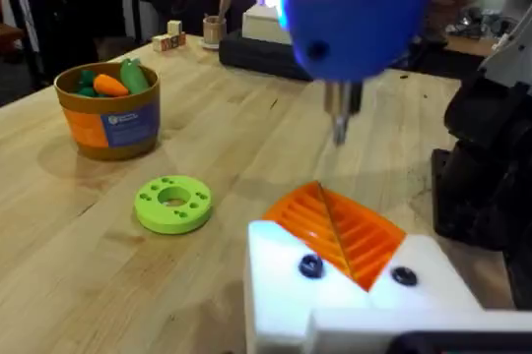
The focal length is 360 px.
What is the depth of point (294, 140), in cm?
57.9
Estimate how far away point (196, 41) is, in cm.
101.1
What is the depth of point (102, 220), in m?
0.410
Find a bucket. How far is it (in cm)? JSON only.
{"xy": [112, 122], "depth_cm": 46.2}
